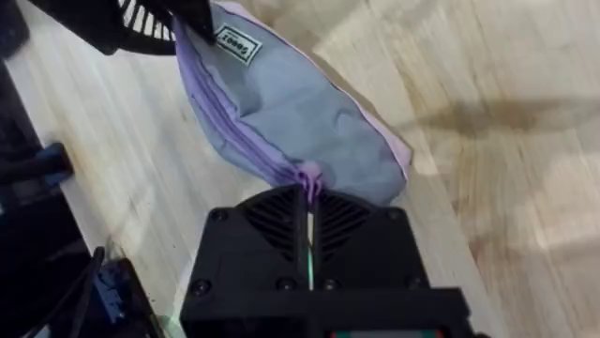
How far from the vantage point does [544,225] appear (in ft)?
0.820

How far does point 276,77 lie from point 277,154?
2.39 inches

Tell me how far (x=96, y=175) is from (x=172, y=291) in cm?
17.3

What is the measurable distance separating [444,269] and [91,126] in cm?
41.6

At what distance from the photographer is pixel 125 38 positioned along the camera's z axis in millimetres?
220

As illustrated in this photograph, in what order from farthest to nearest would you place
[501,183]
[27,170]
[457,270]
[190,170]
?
[27,170] → [190,170] → [457,270] → [501,183]

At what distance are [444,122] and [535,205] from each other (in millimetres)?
88

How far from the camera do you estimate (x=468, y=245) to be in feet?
0.895

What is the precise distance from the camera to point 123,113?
15.29 inches

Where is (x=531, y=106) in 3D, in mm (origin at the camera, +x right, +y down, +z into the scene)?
(158, -40, 238)

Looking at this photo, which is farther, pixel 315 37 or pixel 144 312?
pixel 144 312

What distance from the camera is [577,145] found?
0.764 ft

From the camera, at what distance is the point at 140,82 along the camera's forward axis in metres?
0.370

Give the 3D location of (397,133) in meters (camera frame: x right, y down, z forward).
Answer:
(0.075, -0.025, 0.277)

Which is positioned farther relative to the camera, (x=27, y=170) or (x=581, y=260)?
(x=27, y=170)

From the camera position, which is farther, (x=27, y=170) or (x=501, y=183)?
(x=27, y=170)

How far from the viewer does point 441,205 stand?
275 millimetres

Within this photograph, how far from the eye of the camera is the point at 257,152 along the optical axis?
22.3 cm

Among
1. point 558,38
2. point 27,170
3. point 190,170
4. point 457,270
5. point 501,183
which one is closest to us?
point 558,38

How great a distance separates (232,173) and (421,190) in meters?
0.182

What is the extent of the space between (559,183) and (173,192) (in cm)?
35.4

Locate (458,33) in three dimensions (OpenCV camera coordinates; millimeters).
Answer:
(112, -94, 247)

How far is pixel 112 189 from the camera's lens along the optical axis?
1.376ft
